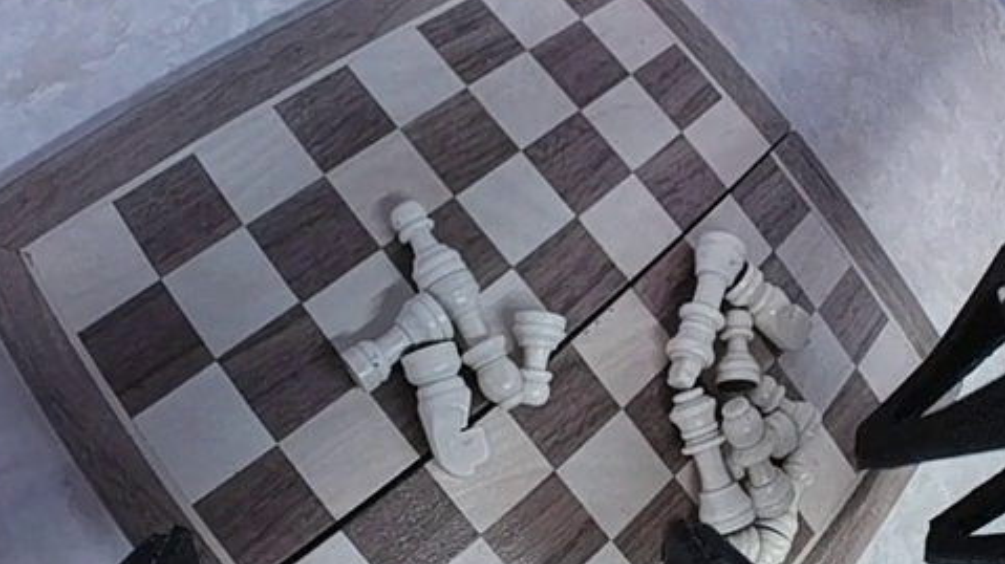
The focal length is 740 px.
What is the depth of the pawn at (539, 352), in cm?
22.0
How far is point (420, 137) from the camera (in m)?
0.247
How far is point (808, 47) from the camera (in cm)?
34.5
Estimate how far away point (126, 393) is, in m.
0.197
